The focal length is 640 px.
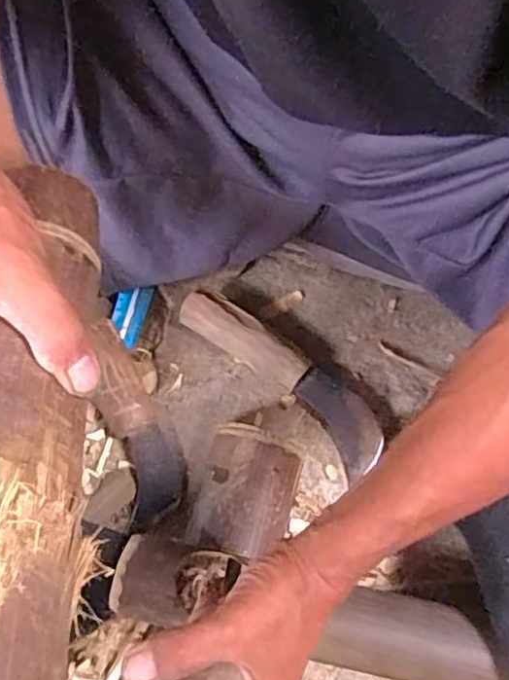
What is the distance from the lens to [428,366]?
608 millimetres

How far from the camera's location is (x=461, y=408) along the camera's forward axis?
328 mm

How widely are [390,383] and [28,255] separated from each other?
0.398 m

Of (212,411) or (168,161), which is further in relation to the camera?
(212,411)

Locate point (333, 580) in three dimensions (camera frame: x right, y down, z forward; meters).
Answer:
(0.044, 0.133, 0.348)

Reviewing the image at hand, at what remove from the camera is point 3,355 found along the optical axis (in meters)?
0.288

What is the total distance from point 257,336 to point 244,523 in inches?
6.61

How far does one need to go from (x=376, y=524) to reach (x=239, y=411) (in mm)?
279

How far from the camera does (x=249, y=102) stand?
403mm

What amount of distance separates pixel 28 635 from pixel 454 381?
0.236 meters

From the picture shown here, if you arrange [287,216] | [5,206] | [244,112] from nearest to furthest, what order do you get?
[5,206] < [244,112] < [287,216]

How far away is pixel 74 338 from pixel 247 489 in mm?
273

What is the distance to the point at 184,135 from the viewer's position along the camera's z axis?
0.436m

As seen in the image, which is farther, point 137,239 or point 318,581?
point 137,239

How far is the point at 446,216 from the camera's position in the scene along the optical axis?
0.405 meters

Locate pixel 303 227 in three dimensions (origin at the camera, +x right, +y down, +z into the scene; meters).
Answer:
(0.037, -0.082, 0.476)

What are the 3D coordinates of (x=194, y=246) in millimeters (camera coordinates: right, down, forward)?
(-48, -75, 531)

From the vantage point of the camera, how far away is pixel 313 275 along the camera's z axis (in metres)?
0.645

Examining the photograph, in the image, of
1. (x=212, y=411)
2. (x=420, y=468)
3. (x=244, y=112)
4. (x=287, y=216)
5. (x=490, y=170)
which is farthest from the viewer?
(x=212, y=411)

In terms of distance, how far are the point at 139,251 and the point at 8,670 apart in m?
0.373

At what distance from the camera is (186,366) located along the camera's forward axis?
620mm

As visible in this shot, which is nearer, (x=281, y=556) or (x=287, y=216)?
(x=281, y=556)

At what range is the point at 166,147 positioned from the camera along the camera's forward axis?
17.39 inches
